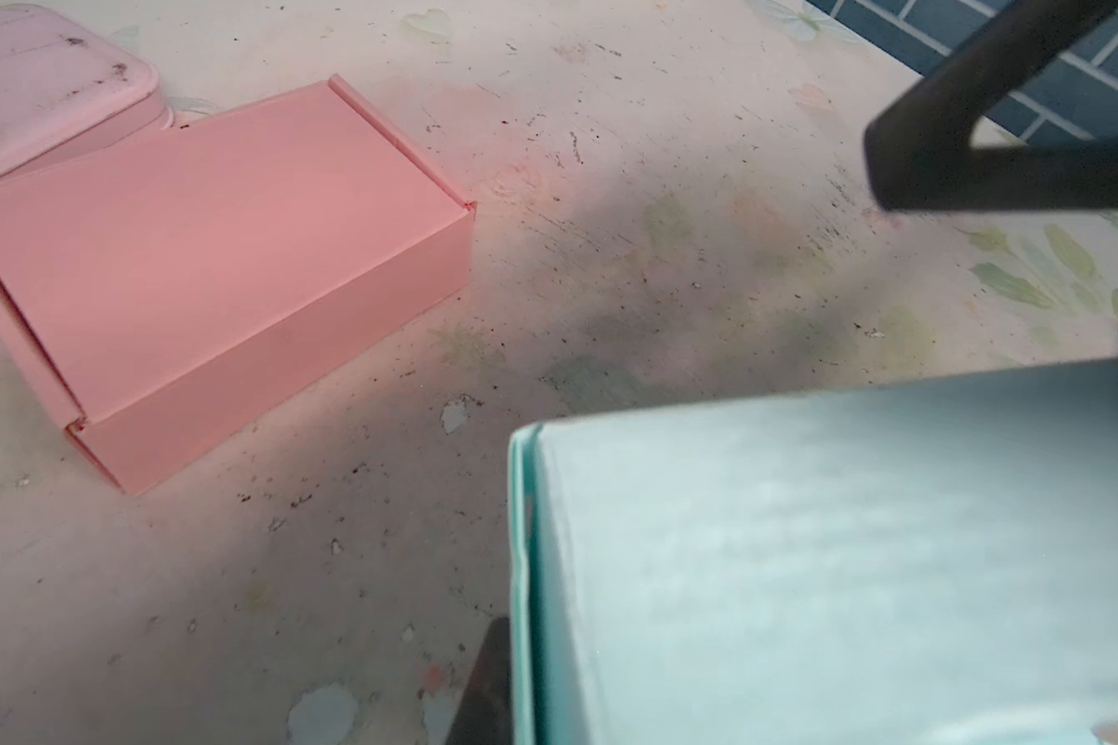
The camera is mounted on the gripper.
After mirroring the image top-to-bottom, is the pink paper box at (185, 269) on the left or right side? left
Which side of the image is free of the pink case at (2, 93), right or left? right
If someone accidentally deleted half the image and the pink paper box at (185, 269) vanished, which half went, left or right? left
